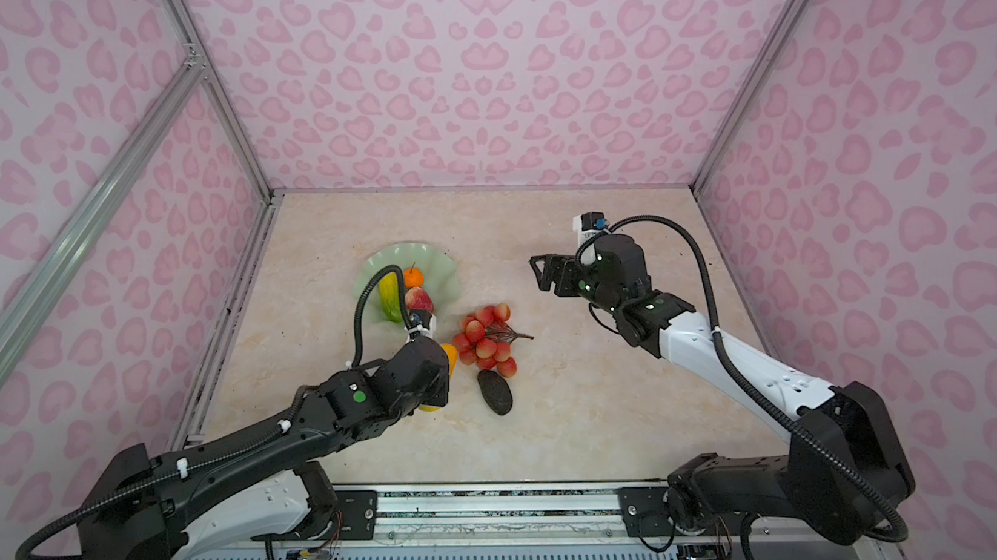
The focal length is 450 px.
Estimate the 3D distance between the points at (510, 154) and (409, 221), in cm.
31.6
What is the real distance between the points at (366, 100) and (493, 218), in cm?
42.7
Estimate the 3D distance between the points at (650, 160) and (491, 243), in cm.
49.0
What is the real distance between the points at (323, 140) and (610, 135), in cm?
72.8
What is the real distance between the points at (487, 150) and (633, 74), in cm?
38.5
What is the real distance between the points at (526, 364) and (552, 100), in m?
0.604
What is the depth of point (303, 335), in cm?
96.6
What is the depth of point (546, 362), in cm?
92.1
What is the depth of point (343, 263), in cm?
108.8
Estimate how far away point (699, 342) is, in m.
0.551
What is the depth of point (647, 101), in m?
1.071
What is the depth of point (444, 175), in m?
1.239
